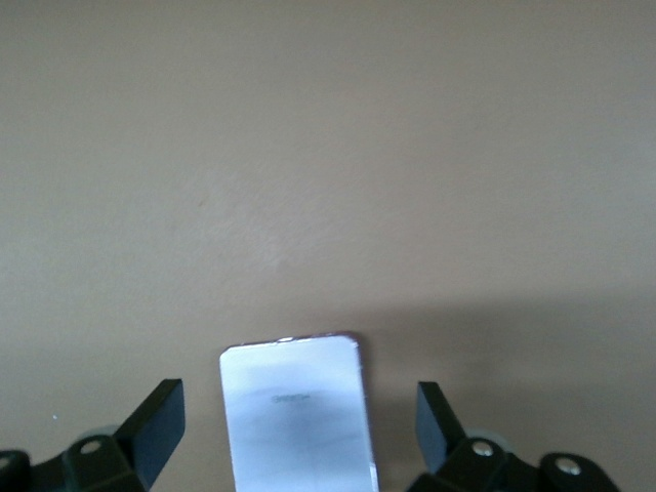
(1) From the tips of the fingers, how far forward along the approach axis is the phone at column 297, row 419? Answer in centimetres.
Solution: 4.0 centimetres.
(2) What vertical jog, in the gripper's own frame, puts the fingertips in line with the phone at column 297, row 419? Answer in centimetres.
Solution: 3.5 centimetres down.
